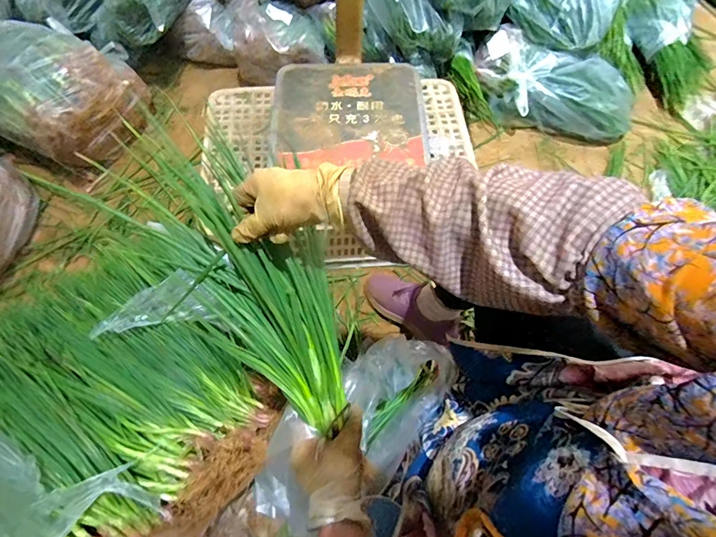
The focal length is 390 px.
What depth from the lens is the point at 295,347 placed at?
415 millimetres

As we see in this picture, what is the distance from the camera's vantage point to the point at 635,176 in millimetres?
1093

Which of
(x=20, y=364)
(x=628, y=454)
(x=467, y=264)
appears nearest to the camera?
(x=628, y=454)

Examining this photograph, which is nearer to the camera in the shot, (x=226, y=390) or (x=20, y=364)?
(x=20, y=364)

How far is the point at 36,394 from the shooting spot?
19.14 inches

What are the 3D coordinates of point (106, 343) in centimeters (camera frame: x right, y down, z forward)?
(-39.4, 11.8, 58.3)

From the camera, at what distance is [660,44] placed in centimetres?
116.2

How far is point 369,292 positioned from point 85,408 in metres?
0.56

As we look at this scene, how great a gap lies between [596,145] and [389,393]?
3.034 feet

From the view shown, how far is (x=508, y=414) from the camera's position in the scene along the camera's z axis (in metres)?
0.45

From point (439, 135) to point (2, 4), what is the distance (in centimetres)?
125.7

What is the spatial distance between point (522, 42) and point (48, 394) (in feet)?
4.22

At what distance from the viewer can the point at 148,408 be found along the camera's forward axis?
534 mm

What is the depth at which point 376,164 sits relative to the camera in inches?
13.85

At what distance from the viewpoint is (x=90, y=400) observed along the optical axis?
19.84 inches

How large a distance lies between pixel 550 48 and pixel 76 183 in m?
1.29

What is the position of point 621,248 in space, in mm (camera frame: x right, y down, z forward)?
(164, -13, 257)

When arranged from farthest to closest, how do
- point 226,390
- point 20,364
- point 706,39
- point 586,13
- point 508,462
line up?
point 706,39 > point 586,13 > point 226,390 > point 20,364 > point 508,462

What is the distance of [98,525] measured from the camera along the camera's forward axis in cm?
46.5

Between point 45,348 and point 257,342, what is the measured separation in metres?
0.38

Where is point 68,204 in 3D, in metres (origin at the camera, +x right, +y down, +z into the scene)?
(-0.745, -0.163, 0.952)

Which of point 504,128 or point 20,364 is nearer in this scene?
point 20,364

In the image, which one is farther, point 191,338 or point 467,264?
point 191,338
